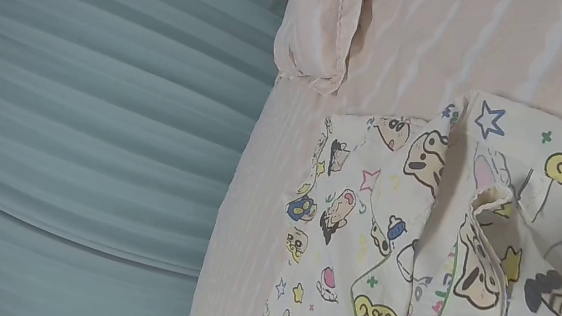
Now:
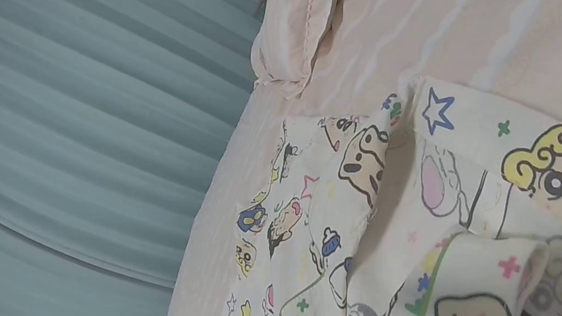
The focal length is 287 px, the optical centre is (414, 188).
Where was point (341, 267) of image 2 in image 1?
[409, 248]
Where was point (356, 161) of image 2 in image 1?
[421, 159]
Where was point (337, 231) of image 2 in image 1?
[402, 218]
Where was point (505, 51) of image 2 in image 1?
[542, 68]
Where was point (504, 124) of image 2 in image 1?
[547, 133]
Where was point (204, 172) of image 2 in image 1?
[223, 163]
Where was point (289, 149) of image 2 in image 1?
[337, 145]
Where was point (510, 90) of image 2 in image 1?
[548, 103]
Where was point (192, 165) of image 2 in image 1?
[210, 156]
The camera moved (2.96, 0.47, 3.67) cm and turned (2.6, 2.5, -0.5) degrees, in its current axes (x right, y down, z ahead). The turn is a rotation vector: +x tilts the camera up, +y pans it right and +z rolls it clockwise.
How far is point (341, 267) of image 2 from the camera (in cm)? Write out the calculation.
Same point in image 1: (409, 248)
Lens distortion: small
Corrected for the turn = (409, 248) rotated by (-2.6, -2.5, 0.5) degrees = (396, 262)
Shift in x = 396 − 341 = 55 px
Pixels from centre = 396 − 414 = -18 px
Depth = (focal length × move right − pixels from centre × move ahead) / shift = (287 × 2.96 − (-18) × 3.67) / 55 = (849.52 − (-66.06)) / 55 = 915.58 / 55 = 16.6 cm
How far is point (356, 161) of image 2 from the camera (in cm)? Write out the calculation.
Same point in image 1: (421, 159)
Lens distortion: small
Corrected for the turn = (421, 159) rotated by (-2.6, -2.5, 0.5) degrees = (409, 172)
Shift in x = 409 − 356 = 53 px
Pixels from centre = 409 − 414 = -5 px
Depth = (focal length × move right − pixels from centre × move ahead) / shift = (287 × 2.96 − (-5) × 3.67) / 53 = (849.52 − (-18.35)) / 53 = 867.87 / 53 = 16.4 cm
